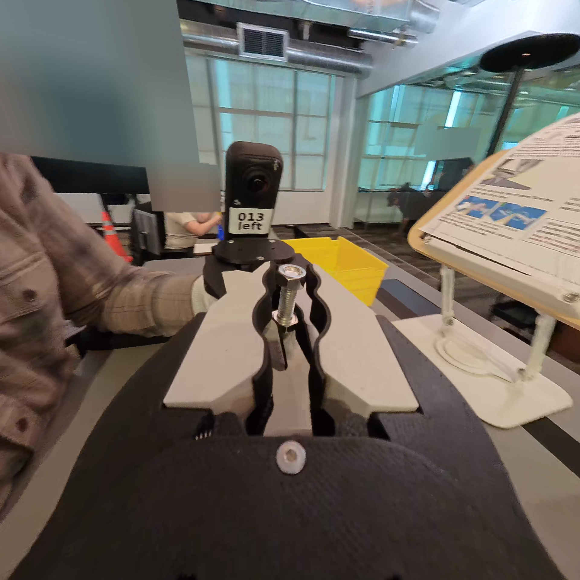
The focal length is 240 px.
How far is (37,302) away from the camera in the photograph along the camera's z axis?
10.36 inches

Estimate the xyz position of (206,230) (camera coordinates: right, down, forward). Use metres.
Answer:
(-0.784, -0.556, 2.292)

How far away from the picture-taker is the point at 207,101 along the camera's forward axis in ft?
13.990

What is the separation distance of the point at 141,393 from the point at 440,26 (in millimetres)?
4462

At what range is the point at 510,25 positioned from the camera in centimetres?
216.0

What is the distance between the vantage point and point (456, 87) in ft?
14.984

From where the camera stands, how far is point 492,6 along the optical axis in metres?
2.280

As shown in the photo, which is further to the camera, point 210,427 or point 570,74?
point 570,74

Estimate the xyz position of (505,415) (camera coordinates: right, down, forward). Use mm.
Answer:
(279, 163, 315)

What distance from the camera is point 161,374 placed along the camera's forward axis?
7.1 cm

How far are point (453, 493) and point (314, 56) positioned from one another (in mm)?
5190

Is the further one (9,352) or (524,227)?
(524,227)

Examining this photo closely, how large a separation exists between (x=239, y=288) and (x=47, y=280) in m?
0.307

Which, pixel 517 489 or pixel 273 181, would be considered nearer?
pixel 273 181

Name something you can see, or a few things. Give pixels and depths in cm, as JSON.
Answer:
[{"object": "white stand", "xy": [489, 370], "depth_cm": 38.0}, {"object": "orange cone", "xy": [113, 235], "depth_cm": 322.4}]

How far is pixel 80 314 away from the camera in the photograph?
36.8 centimetres

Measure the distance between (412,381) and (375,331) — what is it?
2.1cm

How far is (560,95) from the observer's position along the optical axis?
9.953 feet
